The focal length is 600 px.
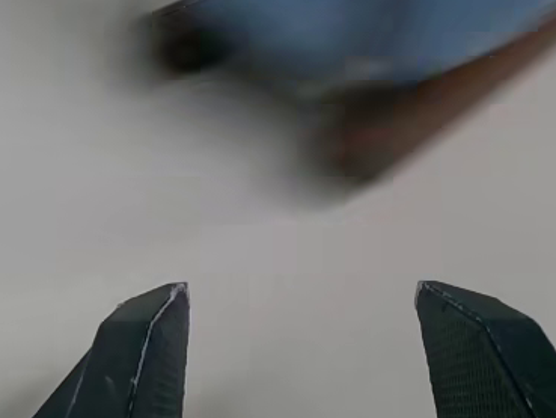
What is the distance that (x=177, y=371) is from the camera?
0.086m

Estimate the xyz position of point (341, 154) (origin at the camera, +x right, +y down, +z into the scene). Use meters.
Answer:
(0.020, -0.017, 0.192)

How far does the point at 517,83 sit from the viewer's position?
27.0cm

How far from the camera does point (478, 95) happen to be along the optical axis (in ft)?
0.793

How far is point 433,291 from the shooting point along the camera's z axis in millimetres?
96

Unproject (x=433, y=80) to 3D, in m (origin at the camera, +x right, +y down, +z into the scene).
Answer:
(0.057, -0.047, 0.226)

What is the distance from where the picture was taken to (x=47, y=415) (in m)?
0.064

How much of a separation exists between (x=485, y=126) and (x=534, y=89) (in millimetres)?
41

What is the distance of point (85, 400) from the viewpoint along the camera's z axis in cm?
6.5

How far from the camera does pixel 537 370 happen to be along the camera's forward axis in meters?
0.070

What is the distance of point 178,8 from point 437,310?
186 mm

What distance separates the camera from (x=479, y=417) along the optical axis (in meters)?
0.077

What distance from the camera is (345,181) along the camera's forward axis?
212 mm

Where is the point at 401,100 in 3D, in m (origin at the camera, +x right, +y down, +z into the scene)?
(0.043, -0.038, 0.216)

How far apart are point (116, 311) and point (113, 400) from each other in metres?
0.018
